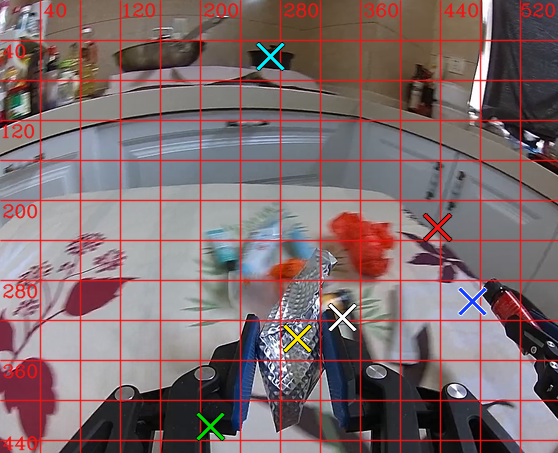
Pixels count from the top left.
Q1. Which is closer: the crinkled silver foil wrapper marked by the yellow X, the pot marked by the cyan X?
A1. The crinkled silver foil wrapper

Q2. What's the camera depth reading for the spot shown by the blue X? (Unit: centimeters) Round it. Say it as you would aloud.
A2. Twenty-five centimetres

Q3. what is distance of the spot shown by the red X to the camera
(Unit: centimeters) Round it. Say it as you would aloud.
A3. Seventy centimetres

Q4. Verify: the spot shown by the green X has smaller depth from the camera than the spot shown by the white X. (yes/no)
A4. Yes

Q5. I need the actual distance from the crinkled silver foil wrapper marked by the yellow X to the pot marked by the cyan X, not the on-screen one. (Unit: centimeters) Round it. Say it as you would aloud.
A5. One hundred four centimetres

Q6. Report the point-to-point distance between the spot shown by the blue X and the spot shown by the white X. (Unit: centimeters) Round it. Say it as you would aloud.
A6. Seventeen centimetres

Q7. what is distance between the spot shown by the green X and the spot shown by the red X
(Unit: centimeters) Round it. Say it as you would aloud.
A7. Eighty centimetres

